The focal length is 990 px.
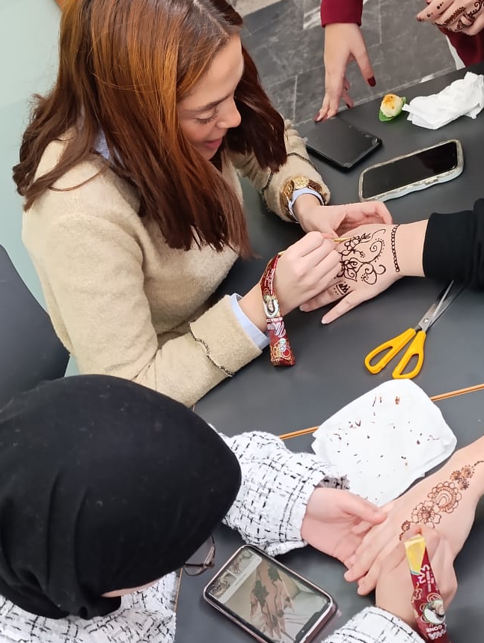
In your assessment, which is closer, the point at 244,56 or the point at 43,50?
the point at 244,56

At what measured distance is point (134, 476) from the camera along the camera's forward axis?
1026mm

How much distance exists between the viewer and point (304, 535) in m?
1.31

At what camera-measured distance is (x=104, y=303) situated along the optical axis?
1636 mm

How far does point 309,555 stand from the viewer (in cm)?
132

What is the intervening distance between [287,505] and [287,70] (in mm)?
2930

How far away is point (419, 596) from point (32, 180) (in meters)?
0.96

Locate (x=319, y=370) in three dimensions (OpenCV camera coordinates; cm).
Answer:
(12, 8, 158)

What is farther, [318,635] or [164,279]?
[164,279]

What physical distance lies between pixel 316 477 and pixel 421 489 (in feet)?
0.51

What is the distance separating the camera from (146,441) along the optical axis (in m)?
1.04

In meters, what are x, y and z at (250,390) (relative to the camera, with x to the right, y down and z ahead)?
(0.02, 0.11, 1.62)

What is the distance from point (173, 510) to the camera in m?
1.04

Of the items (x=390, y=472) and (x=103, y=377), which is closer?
(x=103, y=377)

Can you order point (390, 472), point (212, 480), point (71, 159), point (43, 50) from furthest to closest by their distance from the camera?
1. point (43, 50)
2. point (71, 159)
3. point (390, 472)
4. point (212, 480)

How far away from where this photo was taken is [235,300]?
5.39ft

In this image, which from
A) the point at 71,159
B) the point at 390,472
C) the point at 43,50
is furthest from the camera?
the point at 43,50

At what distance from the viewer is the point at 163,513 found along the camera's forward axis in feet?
3.40

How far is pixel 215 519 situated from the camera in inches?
43.0

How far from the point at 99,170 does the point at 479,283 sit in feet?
2.05

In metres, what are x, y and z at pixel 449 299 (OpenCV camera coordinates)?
(0.33, -0.04, 1.54)

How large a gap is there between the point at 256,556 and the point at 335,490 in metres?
0.14

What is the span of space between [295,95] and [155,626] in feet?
9.48
